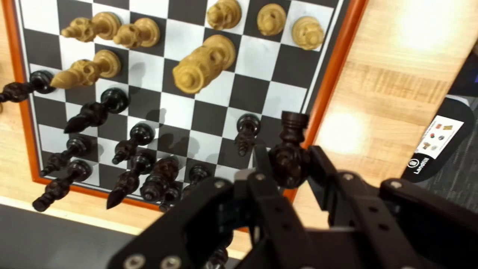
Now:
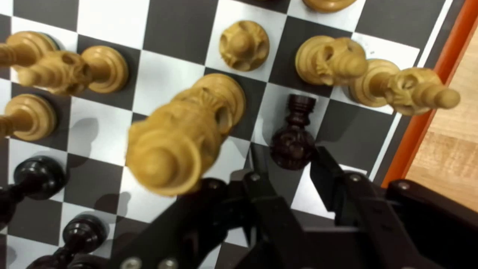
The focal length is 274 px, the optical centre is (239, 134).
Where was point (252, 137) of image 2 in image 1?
[235, 69]
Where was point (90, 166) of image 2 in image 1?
[142, 93]
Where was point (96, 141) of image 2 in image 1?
[144, 77]
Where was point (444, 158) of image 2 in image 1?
[363, 79]
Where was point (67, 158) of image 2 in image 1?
[128, 89]
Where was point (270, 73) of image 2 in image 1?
[243, 29]
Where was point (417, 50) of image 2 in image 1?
[332, 9]
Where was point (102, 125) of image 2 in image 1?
[147, 67]
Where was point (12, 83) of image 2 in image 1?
[95, 44]
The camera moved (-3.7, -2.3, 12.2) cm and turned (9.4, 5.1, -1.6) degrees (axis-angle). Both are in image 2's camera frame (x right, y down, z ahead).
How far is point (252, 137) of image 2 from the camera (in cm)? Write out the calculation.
Same point in image 1: (235, 69)
Lens distortion: small
With the camera's turn undone = (235, 69) rotated by (-9.4, -5.1, 1.6) degrees = (212, 115)
Shift in x = 212 - 252 = -40 px
Pixels from centre = 212 - 239 = -27 px
Depth = (focal length · move right - pixels from centre · move ahead) / shift = (274 · (-3.7) - (-27) · 12.2) / (-40) = (-1013.8 - (-329.4)) / (-40) = -684.4 / (-40) = 17.1 cm
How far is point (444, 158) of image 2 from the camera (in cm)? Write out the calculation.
Same point in image 1: (363, 79)
Lens distortion: small
With the camera's turn undone = (363, 79) rotated by (-9.4, -5.1, 1.6) degrees = (334, 129)
Shift in x = 334 - 444 = -110 px
Pixels from centre = 334 - 239 = 95 px
Depth = (focal length · move right - pixels from centre · move ahead) / shift = (274 · (-3.7) - 95 · 12.2) / (-110) = (-1013.8 - 1159) / (-110) = -2172.8 / (-110) = 19.8 cm
